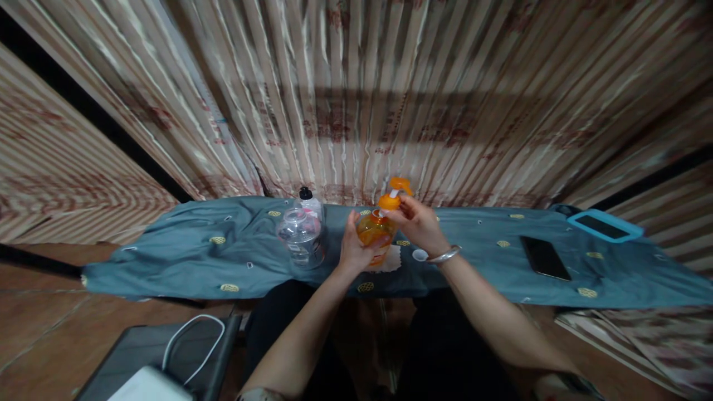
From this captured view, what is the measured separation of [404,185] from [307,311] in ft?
0.939

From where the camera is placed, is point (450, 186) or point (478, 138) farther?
point (450, 186)

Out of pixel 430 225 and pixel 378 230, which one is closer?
pixel 430 225

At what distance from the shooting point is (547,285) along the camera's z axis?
455 millimetres

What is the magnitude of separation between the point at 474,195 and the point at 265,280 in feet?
4.092

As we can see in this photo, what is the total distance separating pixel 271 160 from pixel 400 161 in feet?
2.430

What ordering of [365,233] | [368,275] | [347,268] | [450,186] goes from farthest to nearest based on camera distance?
[450,186], [368,275], [365,233], [347,268]

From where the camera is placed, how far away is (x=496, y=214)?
667 millimetres

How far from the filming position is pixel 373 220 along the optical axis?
341 millimetres

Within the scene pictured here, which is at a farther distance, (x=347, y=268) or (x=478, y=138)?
(x=478, y=138)

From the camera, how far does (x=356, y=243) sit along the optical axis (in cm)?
32.3

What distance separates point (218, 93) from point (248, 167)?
443mm

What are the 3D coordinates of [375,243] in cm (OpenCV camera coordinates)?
(4.5, 9.6, 33.1)

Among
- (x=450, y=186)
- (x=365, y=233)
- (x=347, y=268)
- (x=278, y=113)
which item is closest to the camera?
(x=347, y=268)

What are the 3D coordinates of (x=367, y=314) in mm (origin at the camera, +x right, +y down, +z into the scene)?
(69, 601, 736)

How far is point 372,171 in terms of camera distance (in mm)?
1028

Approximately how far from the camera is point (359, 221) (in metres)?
0.345

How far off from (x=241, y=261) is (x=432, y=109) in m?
1.038

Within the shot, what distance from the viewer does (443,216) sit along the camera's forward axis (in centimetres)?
65.0

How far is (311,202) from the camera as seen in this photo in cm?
48.0

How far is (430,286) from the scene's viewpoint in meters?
0.425

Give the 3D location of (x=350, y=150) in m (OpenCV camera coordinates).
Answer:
(0.000, -0.387, 0.958)

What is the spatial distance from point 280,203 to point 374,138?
0.618 metres
